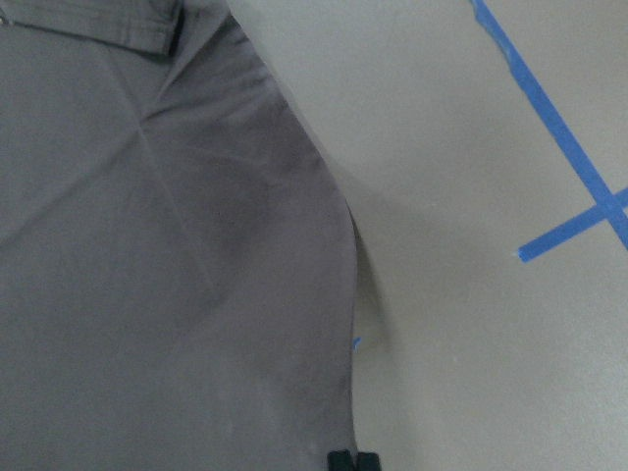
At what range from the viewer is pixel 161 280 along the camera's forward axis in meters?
0.33

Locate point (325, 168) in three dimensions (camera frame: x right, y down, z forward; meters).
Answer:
(0.007, -0.046, 0.318)

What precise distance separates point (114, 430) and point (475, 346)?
0.25 meters

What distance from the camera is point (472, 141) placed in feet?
0.96

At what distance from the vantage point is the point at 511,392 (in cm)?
29.1

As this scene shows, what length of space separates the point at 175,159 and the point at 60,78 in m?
0.12

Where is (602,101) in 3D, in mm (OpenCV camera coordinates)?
(175, -81, 275)

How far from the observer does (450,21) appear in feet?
0.97

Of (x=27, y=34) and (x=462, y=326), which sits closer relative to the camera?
(x=462, y=326)

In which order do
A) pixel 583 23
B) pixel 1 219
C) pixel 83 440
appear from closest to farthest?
pixel 583 23 < pixel 83 440 < pixel 1 219

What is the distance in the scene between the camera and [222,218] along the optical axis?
1.068 feet

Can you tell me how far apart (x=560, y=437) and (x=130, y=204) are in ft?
1.08

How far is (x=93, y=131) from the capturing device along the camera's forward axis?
345mm

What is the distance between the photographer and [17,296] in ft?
1.12

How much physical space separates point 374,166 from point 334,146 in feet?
0.10

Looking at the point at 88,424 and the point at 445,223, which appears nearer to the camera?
the point at 445,223

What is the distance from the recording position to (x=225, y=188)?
0.33 metres

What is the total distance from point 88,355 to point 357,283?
0.661ft

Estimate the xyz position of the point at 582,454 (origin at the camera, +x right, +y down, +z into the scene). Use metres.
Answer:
(0.167, 0.138, 0.281)

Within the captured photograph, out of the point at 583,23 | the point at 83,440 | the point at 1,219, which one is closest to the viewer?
the point at 583,23

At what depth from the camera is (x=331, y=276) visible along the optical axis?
302 mm

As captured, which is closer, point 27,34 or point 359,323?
point 359,323

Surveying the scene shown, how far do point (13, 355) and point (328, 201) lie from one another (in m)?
0.26
